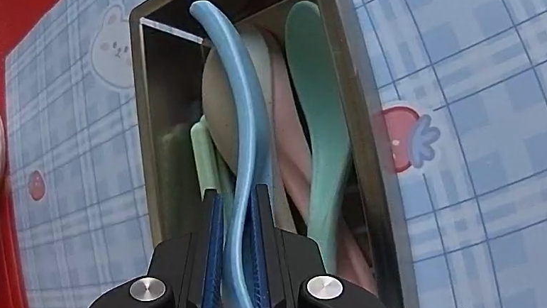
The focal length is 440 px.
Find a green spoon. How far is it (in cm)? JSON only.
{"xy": [305, 40], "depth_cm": 15.9}
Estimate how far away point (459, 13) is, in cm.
14.2
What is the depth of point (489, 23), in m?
0.135
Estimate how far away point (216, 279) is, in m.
0.088
